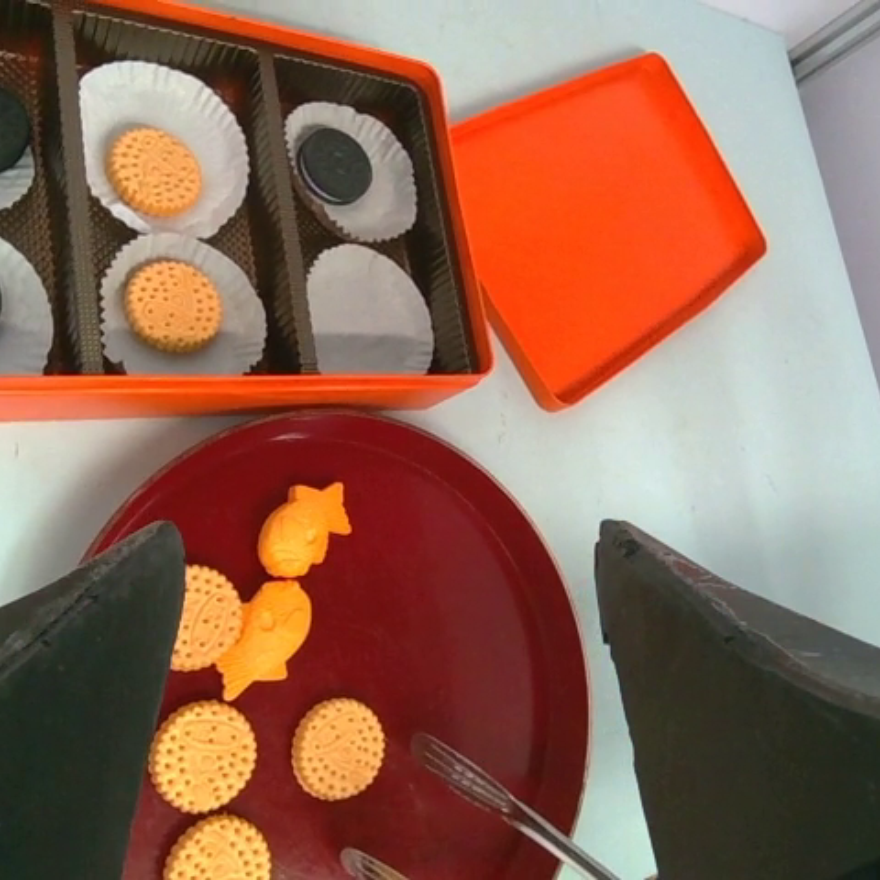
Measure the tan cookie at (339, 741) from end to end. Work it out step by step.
Real size ≈ 4.8 cm
Edges: (339, 699), (339, 800)
Size in pixels = 800 − 699 = 101 px
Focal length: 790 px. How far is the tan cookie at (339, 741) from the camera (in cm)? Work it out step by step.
Depth = focal length × real size ÷ size in pixels = 790 × 4.8 ÷ 101 = 37.5 cm
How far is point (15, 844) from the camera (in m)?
0.083
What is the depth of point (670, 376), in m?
0.604
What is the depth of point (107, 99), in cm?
40.5
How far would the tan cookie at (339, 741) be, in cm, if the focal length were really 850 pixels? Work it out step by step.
Depth = focal length × real size ÷ size in pixels = 850 × 4.8 ÷ 101 = 40.4 cm
